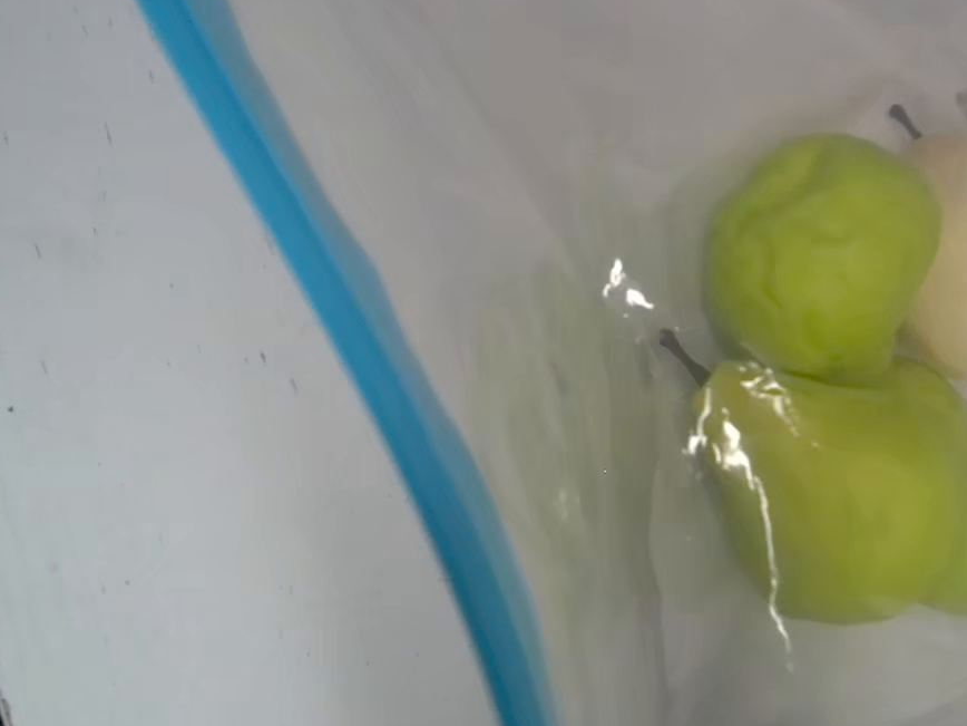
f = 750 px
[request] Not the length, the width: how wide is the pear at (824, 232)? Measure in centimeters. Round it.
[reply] 7 centimeters
